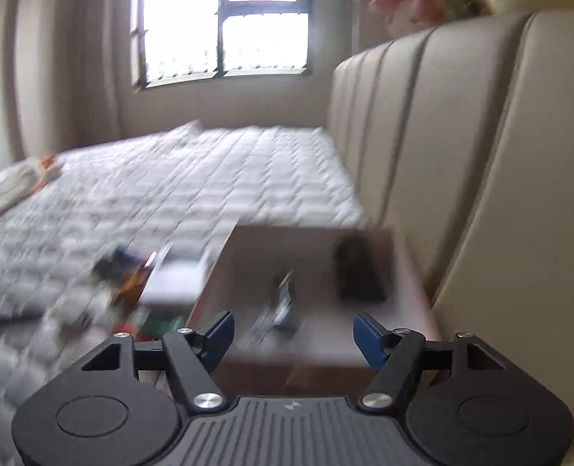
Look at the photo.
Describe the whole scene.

A black gripper with blue fingertips is held over a bed with a quilted white cover. An open box with a few items inside sits in front of it, with a blurry group of small objects to the left. A beige padded panel runs along the right side, and there is a bright window at the back.

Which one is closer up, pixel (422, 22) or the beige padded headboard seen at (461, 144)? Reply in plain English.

Measured from the camera, the closer of pixel (422, 22) and the beige padded headboard seen at (461, 144) is the beige padded headboard seen at (461, 144).

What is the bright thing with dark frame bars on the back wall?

It is a window.

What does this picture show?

It shows a two-fingered gripper facing an open box and some scattered small items on a white quilted bed.

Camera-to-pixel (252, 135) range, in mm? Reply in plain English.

From the lens, pixel (252, 135) is about 1109 millimetres away.

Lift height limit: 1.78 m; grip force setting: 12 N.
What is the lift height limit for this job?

The lift height limit is 1.78 m.

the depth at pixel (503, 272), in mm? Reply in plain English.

The camera sees pixel (503, 272) at a depth of 141 millimetres.

